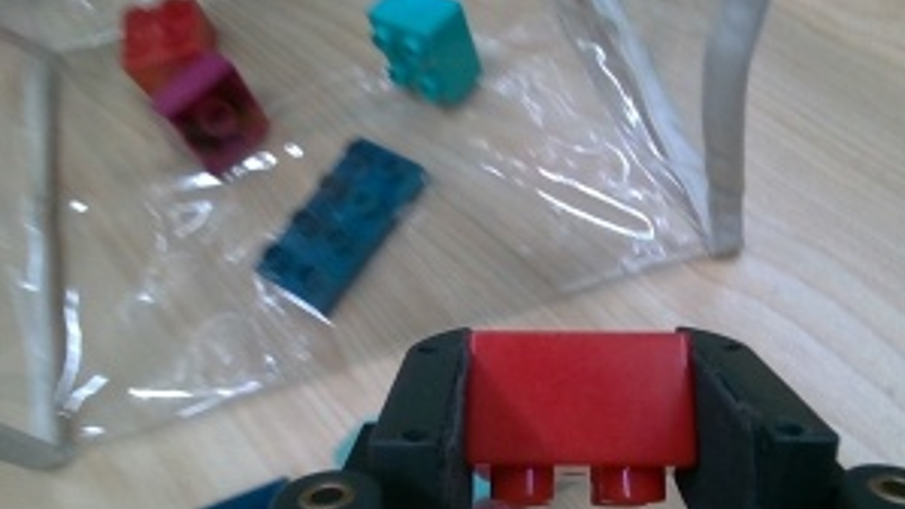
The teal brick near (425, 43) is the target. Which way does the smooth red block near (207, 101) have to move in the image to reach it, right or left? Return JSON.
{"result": "right"}

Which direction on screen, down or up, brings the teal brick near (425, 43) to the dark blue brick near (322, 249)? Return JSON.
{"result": "down"}

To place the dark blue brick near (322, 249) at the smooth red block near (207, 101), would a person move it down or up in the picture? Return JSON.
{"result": "up"}

